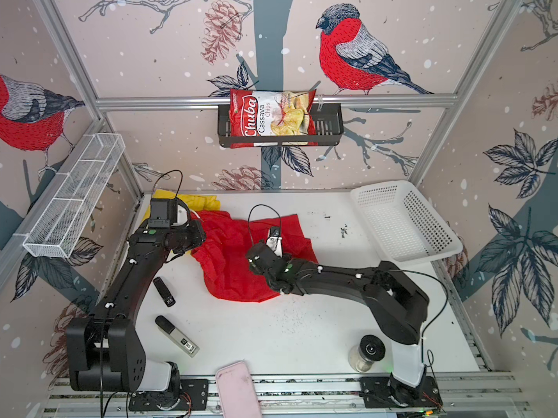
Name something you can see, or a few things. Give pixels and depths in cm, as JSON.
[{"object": "grey white remote device", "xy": [187, 345], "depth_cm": 79.8}, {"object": "pink silicone case", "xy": [244, 416], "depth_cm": 69.0}, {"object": "red cassava chips bag", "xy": [252, 112], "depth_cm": 90.8}, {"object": "jar with black lid", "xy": [371, 349], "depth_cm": 71.3}]
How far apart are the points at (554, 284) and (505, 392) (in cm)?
32.8
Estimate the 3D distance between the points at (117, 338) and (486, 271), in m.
0.999
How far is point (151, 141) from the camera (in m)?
1.104
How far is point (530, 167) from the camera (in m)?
0.704
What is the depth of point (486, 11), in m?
0.789
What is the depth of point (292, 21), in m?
0.822
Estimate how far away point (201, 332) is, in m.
0.860
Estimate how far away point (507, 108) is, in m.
0.774
